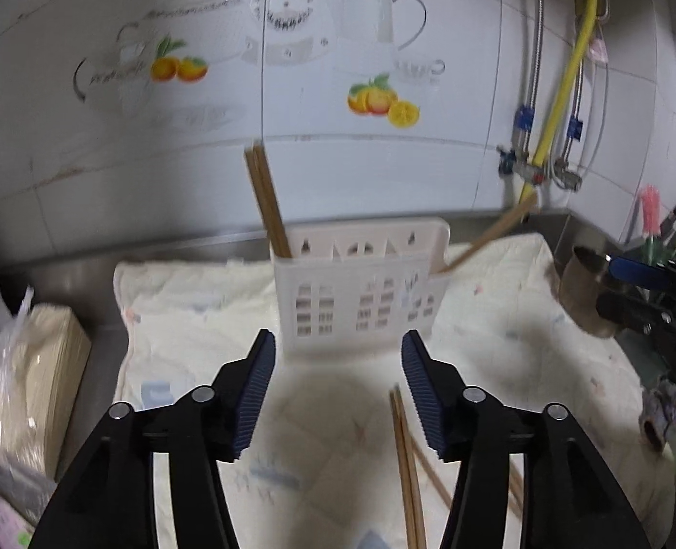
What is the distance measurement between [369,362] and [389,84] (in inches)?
13.26

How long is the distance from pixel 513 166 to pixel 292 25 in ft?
1.269

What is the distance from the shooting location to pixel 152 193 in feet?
0.986

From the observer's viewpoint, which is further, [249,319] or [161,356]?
[249,319]

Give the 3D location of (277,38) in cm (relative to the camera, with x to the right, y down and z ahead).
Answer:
(-6.5, -25.1, 24.1)

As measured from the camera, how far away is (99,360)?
299mm

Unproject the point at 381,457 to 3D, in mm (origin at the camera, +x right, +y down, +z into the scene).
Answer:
(41, 176, 245)

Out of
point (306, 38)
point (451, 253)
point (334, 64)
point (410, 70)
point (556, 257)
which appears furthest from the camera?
point (556, 257)

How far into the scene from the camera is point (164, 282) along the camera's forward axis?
316 mm

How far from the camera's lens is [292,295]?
27.5 cm

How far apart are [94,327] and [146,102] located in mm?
331

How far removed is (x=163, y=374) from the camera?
28.3 cm

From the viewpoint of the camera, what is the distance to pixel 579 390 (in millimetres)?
284

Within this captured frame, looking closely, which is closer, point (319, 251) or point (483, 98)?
point (319, 251)

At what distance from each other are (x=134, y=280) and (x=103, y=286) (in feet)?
0.237

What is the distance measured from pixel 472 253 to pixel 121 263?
39.9 cm

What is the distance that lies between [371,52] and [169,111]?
241 millimetres

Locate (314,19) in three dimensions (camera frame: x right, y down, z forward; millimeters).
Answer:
(-26, -278, 236)

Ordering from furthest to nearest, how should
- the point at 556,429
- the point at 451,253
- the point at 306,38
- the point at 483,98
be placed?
the point at 451,253, the point at 483,98, the point at 306,38, the point at 556,429

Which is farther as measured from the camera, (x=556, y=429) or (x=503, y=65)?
(x=503, y=65)

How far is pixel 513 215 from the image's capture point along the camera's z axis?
0.783 ft

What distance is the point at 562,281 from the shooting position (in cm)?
43.0

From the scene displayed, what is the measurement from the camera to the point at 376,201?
1.310 feet
